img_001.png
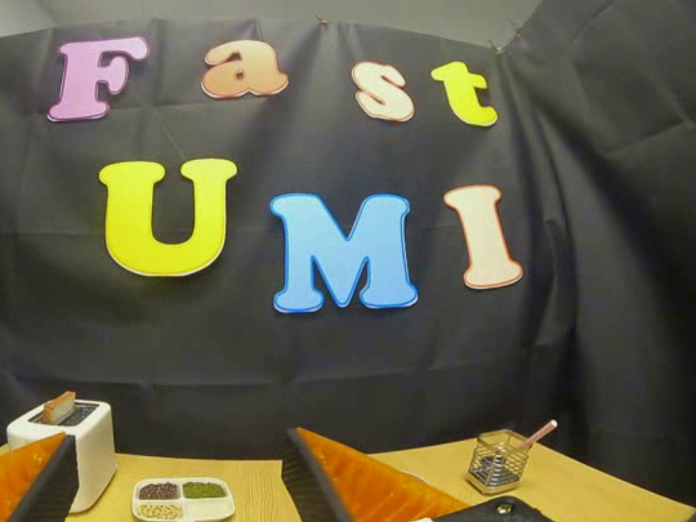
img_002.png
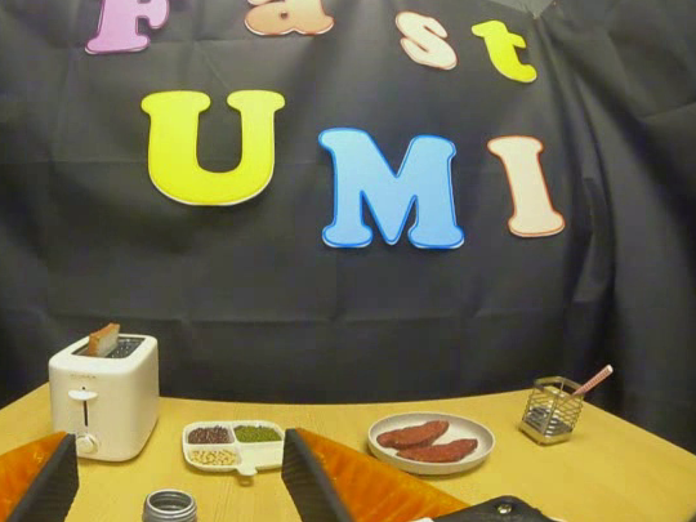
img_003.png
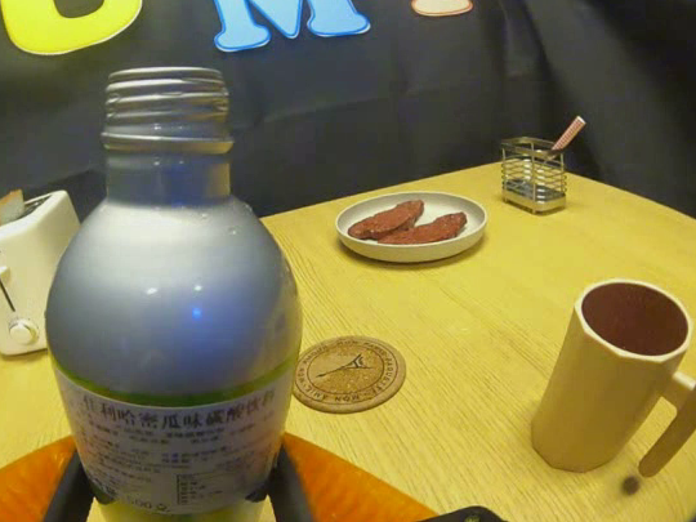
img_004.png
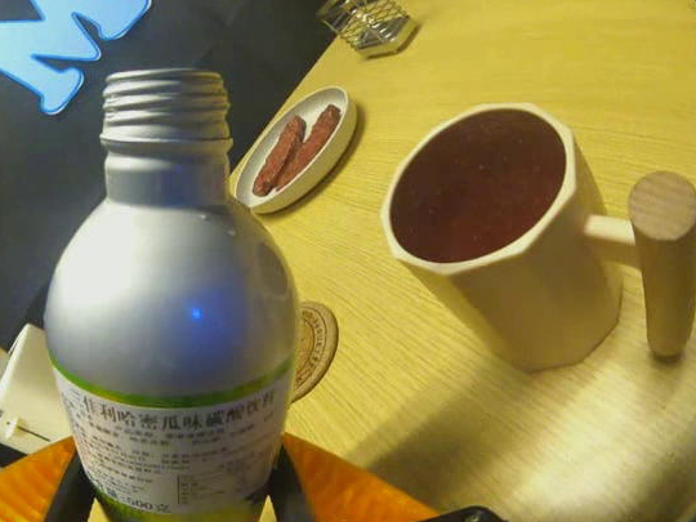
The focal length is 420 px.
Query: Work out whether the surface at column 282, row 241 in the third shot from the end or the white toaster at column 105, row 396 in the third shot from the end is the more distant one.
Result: surface at column 282, row 241 in the third shot from the end
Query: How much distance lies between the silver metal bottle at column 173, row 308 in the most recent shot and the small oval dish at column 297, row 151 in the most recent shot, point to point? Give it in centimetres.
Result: 51.0
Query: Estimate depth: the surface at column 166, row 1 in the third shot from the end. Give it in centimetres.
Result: 85.2
